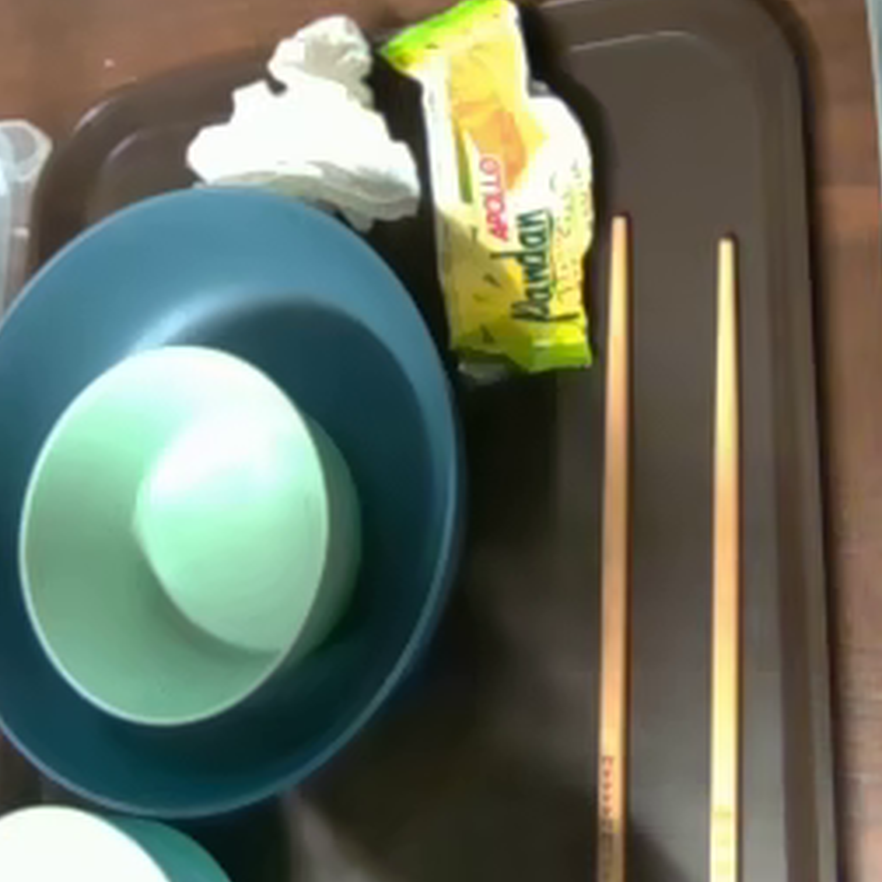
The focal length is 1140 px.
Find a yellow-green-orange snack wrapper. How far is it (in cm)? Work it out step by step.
Pixel: (509, 145)
Opposite edges: (463, 6), (549, 370)
Size in the image = sqrt((549 - 463)**2 + (370 - 6)**2) = 374 px
Actual size ~ 12.1 cm
Depth = focal length * actual size / size in the image = 1140 * 12.1 / 374 = 36.9 cm
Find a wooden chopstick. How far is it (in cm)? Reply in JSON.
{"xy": [617, 288], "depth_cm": 36.1}
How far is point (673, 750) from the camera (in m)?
0.332
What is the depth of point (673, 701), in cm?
33.4
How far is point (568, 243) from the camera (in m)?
0.363
